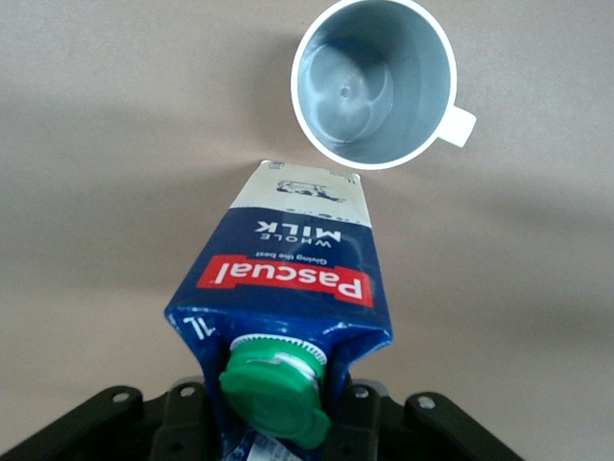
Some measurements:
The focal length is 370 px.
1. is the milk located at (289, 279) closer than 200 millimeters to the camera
yes
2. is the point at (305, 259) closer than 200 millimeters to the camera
yes
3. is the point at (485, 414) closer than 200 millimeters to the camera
no
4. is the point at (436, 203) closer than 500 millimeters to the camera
yes
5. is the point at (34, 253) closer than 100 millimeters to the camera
no
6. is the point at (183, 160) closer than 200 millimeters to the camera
no
